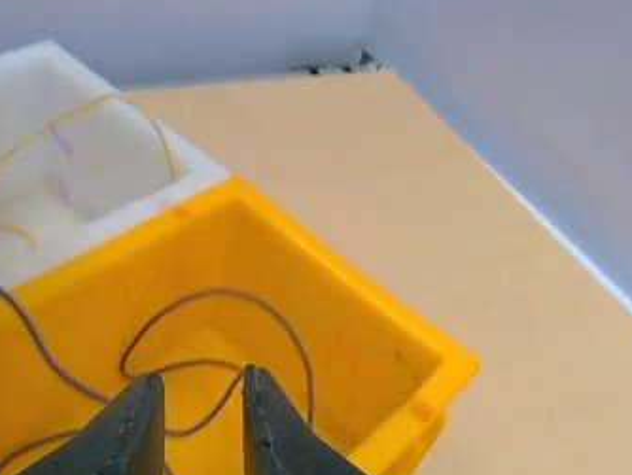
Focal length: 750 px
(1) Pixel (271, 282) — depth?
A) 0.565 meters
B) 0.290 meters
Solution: B) 0.290 meters
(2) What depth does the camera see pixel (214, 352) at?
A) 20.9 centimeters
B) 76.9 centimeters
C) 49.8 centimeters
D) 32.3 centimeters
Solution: D) 32.3 centimeters
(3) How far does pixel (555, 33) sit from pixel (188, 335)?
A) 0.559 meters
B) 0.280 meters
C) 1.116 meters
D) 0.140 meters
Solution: B) 0.280 meters
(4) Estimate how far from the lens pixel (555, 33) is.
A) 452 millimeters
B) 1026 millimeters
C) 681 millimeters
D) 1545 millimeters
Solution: A) 452 millimeters
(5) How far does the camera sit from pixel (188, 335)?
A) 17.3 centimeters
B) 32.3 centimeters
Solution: B) 32.3 centimeters
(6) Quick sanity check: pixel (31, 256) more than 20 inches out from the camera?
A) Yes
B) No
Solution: B) No
